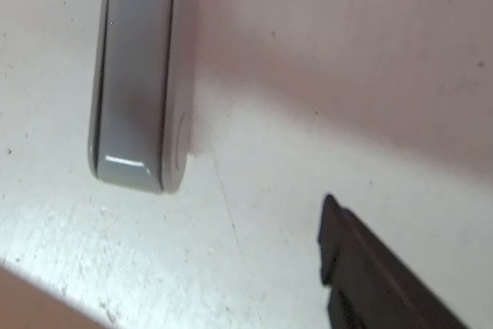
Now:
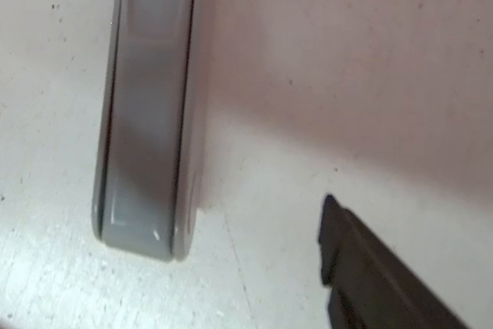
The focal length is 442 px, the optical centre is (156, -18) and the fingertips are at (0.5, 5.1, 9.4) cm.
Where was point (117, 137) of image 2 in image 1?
[109, 82]
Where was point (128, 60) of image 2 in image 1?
[118, 10]
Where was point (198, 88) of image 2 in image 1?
[183, 38]
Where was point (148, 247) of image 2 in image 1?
[140, 180]
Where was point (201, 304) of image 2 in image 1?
[193, 242]
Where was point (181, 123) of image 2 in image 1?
[166, 67]
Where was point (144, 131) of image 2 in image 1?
[133, 75]
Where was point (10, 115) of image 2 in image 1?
[15, 75]
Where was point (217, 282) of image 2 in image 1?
[207, 221]
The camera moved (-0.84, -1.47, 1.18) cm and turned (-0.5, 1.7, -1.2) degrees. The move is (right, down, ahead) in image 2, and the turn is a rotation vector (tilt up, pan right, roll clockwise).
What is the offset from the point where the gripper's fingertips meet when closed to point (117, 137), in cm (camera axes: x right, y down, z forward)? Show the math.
In image 1: (109, 82)
Lens distortion: small
With the camera's turn undone = (109, 82) rotated by (0.5, -1.7, 1.2) degrees = (94, 77)
Shift in y = 77 - 137 = -60 px
Pixels from centre = 77 - (-18) = 95 px
Depth = (focal length * move down - pixels from centre * move ahead) / shift = (442 * (-1.47) - 95 * 1.18) / (-60) = (-649.74 - 112.1) / (-60) = -761.84 / (-60) = 12.7 cm
Right of the camera ~ -1.1 cm
Down from the camera ~ 4.1 cm
From the fingertips = (right, down, depth) - fingertips = (-1.1, 4.1, 12.7) - (0.5, 5.1, 9.4) = (-1.6, -1.0, 3.3) cm
Would the fingertips close on that exact spot? no
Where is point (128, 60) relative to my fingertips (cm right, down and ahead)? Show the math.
In image 1: (118, 10)
Lens distortion: small
With the camera's turn undone = (118, 10) rotated by (0.5, -1.7, 1.2) degrees = (104, 5)
Shift in y = 5 - 60 = -55 px
Pixels from centre = 5 - (-18) = 23 px
Depth = (focal length * move down - pixels from centre * move ahead) / shift = (442 * (-1.47) - 23 * 1.18) / (-55) = (-649.74 - 27.14) / (-55) = -676.88 / (-55) = 12.3 cm
Right of the camera ~ -0.8 cm
Down from the camera ~ 2.0 cm
From the fingertips = (right, down, depth) - fingertips = (-0.8, 2.0, 12.3) - (0.5, 5.1, 9.4) = (-1.3, -3.1, 2.9) cm
Would the fingertips close on that exact spot? no
